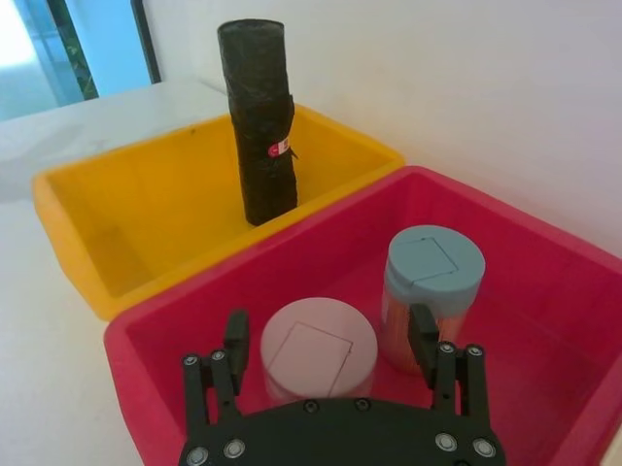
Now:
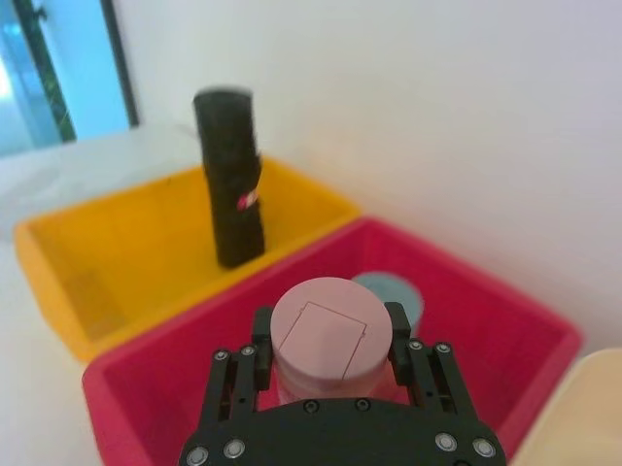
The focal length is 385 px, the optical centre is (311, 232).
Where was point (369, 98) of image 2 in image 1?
[416, 30]
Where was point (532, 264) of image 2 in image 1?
[607, 218]
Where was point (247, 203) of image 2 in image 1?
[279, 150]
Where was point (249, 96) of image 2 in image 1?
[282, 24]
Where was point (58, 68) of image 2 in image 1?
[79, 28]
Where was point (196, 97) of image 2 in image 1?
[221, 27]
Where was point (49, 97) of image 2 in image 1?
[73, 63]
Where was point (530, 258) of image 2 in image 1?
[605, 211]
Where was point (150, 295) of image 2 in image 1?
[176, 252]
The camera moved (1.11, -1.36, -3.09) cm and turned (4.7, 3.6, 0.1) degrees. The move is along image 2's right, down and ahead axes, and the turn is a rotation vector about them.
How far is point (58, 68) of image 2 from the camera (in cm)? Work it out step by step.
Same point in image 1: (79, 28)
Lens distortion: small
Corrected for the turn = (79, 28) rotated by (-4.7, -3.6, -0.1) degrees = (55, 60)
Disparity in y = 60 - 68 = -8 px, too small to triangulate
Depth ≈ 132.0 cm
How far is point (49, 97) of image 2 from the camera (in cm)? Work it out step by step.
Same point in image 1: (73, 63)
Lens distortion: small
Corrected for the turn = (73, 63) rotated by (-4.7, -3.6, -0.1) degrees = (46, 94)
Disparity in x = 46 - 49 = -3 px, too small to triangulate
Depth ≈ 214.7 cm
